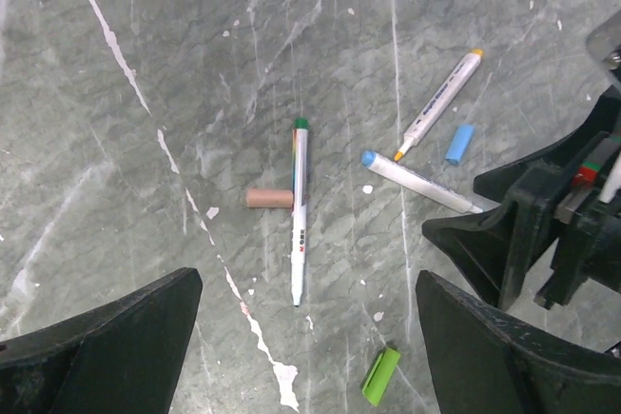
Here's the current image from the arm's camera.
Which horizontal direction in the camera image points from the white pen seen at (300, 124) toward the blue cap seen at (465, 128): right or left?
right
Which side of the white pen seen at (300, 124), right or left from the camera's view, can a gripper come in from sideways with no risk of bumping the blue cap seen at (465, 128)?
left
